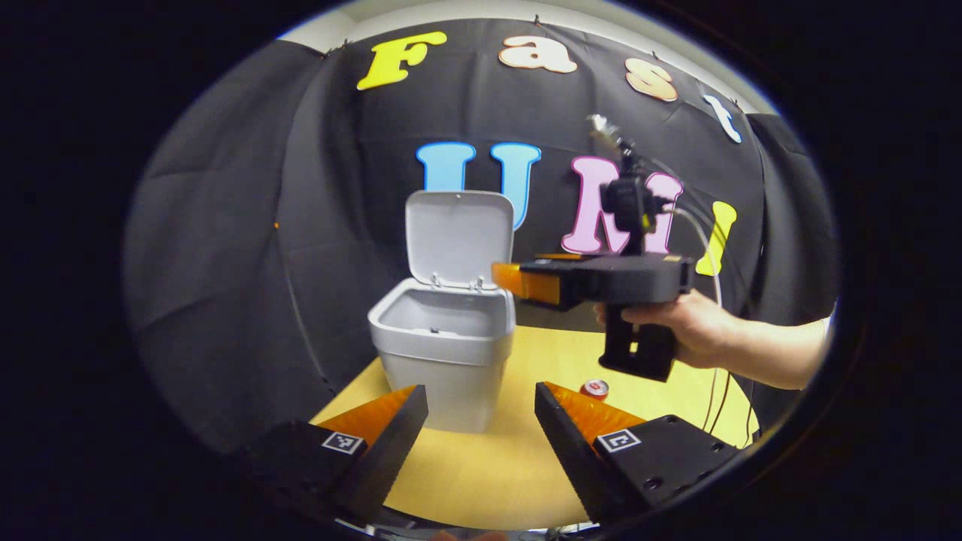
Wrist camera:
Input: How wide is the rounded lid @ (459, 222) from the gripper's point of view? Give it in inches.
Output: 7.8 inches
